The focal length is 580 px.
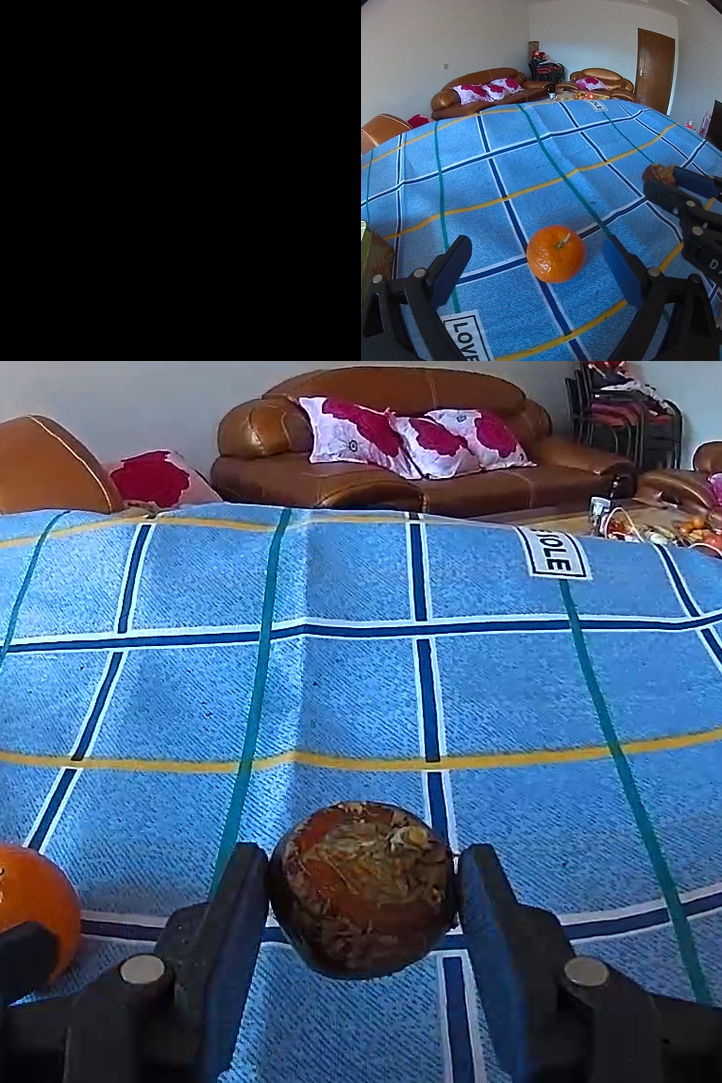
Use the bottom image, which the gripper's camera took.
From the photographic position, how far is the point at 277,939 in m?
0.165

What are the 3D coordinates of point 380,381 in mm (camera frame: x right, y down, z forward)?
(99, -1678, 2505)

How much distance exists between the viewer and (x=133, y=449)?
2.227 m

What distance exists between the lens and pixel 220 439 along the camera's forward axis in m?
2.371

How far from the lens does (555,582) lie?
28.8cm

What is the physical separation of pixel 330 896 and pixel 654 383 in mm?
4382

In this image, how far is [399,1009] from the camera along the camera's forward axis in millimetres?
151

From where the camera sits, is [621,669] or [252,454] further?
[252,454]

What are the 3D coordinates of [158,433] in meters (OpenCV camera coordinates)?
(-0.909, -1.288, 2.248)

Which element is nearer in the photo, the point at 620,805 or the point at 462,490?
the point at 620,805

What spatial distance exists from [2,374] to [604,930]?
8.557 feet

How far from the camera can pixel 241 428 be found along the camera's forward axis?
226.2cm

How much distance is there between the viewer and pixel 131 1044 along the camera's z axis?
0.202ft

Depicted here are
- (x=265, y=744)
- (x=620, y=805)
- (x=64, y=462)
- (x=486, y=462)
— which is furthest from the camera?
(x=486, y=462)

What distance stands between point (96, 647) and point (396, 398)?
274.0 cm

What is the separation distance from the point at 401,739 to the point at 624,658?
0.394 ft

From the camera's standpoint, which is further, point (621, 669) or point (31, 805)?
point (621, 669)

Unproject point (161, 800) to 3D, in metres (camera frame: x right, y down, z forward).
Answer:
(-0.078, 0.031, 0.216)

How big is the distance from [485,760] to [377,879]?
0.128 metres

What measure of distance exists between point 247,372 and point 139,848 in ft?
9.048

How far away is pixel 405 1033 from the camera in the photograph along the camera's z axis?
0.144m

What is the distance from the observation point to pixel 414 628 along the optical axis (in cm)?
27.8

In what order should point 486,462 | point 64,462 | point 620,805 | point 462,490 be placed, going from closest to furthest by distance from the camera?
point 620,805
point 64,462
point 462,490
point 486,462
